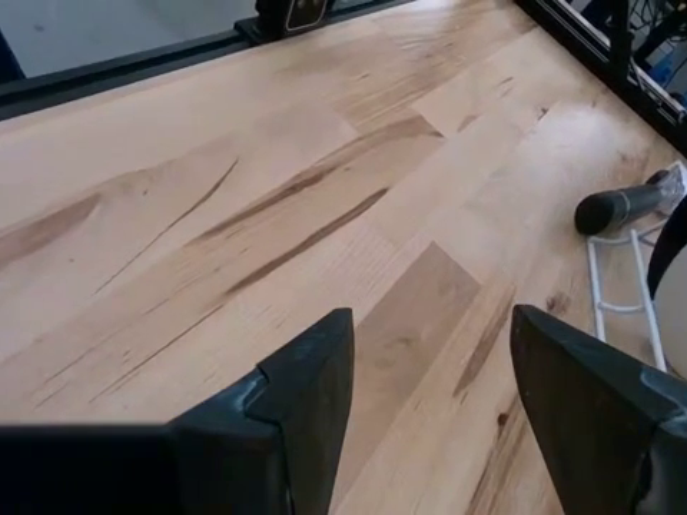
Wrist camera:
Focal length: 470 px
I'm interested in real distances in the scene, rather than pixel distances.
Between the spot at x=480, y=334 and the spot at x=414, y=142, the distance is 0.158 m.
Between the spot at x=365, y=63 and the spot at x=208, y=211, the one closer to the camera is the spot at x=208, y=211.
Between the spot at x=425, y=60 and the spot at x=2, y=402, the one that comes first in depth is the spot at x=2, y=402.
